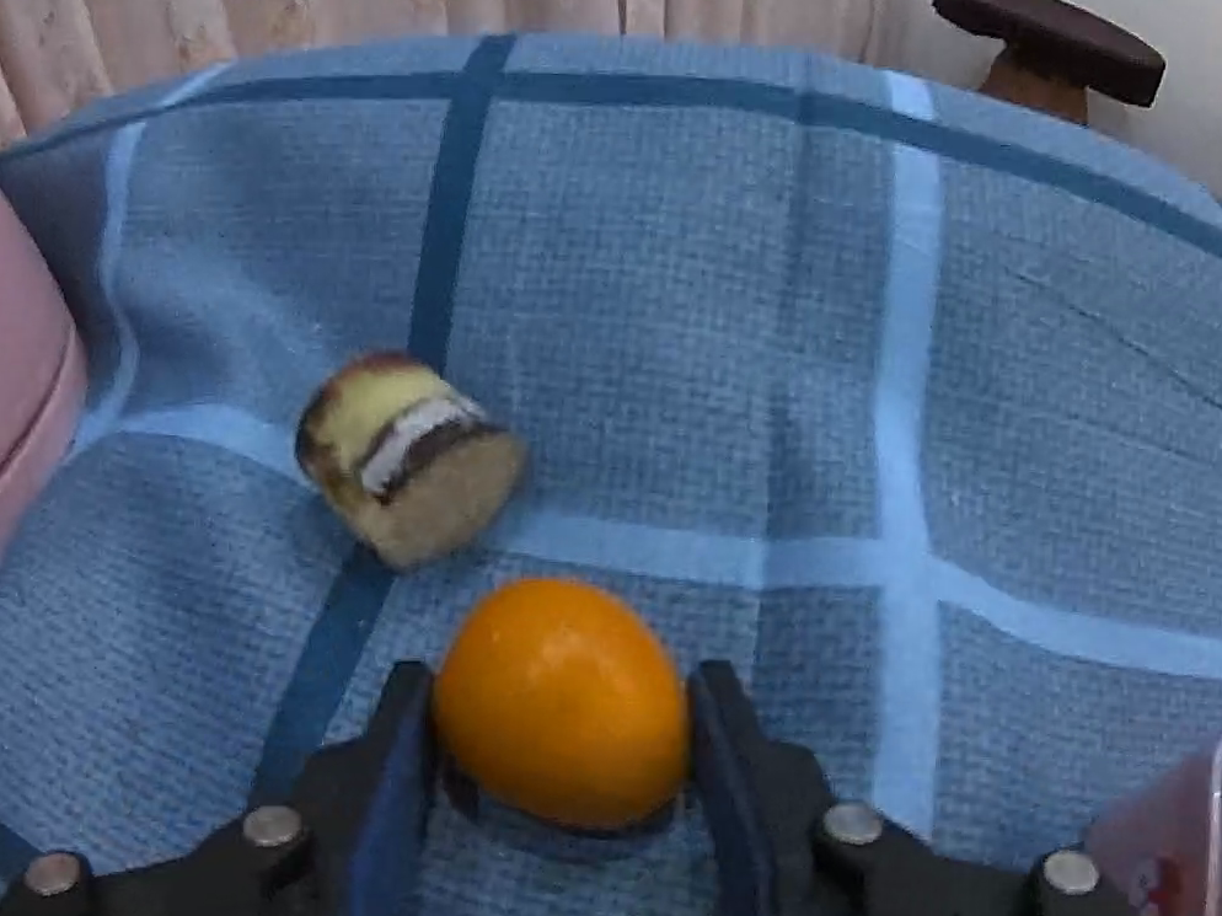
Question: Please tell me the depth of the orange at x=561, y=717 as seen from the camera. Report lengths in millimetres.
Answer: 99 mm.

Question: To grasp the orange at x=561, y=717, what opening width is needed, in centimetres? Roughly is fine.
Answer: 4 cm.

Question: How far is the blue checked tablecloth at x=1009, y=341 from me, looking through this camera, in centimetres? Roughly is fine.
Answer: 14 cm.

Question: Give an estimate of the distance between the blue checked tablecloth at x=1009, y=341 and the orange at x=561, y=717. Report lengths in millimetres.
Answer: 120 mm.

